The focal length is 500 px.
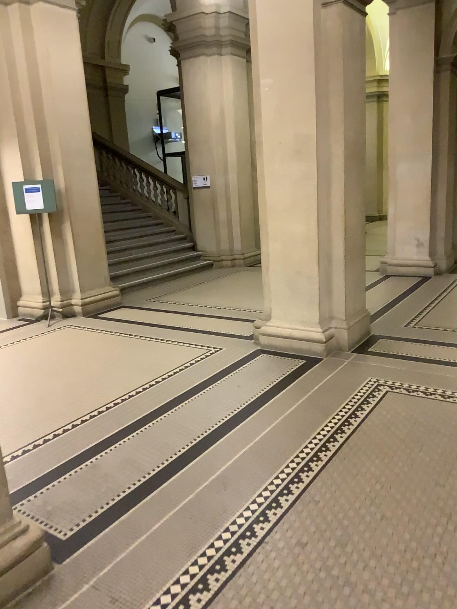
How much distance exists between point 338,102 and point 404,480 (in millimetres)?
3268

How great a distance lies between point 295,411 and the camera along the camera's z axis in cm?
360

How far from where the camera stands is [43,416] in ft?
12.4

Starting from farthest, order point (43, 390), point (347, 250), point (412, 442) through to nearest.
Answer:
point (347, 250) → point (43, 390) → point (412, 442)

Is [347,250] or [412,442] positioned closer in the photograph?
[412,442]

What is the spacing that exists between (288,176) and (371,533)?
311 cm

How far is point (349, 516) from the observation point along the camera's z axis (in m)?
2.45

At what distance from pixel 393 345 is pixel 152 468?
9.04 feet

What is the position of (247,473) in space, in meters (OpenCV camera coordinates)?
(0.11, 1.00, 2.88)

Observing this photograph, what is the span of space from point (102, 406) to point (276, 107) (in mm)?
2946

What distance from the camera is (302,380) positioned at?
414cm

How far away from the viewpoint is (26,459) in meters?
3.13

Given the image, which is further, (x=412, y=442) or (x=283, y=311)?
(x=283, y=311)

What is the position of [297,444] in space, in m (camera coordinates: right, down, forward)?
(0.44, 0.92, 3.15)

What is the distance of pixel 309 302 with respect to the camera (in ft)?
15.6

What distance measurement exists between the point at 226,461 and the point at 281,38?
138 inches

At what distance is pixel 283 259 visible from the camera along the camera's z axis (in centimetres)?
476

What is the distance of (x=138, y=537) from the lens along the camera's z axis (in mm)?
2389

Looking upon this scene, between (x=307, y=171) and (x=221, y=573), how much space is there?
10.9 ft

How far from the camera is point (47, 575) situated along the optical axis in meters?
2.20

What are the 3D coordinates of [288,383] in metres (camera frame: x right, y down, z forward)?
(0.49, 0.69, 4.10)

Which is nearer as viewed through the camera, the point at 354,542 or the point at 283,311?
the point at 354,542

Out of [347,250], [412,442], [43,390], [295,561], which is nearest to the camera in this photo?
[295,561]
